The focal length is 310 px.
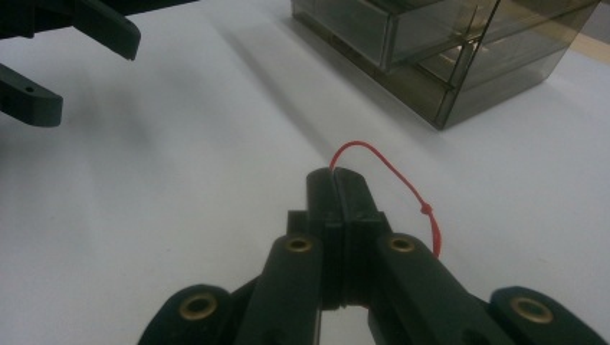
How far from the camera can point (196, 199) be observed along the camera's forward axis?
0.203 metres

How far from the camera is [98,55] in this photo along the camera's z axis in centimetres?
31.0

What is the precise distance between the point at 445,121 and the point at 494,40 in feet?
0.205

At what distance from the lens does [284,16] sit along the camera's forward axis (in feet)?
1.185

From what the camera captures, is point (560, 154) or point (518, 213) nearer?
point (518, 213)

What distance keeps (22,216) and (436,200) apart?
0.263m

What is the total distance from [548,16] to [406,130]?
4.45 inches

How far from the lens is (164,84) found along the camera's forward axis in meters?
0.280

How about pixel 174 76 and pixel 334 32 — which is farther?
pixel 174 76

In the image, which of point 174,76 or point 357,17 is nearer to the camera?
point 357,17

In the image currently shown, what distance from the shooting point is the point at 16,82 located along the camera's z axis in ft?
0.475

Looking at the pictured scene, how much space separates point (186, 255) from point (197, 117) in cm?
12.0

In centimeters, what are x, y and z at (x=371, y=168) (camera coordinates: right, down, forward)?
(4.7, -0.2, 22.0)

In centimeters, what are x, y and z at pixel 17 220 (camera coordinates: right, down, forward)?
(-17.8, 3.0, 19.3)

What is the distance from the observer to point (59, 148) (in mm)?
231

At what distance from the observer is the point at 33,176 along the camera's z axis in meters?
0.215

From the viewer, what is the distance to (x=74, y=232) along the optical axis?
188 mm
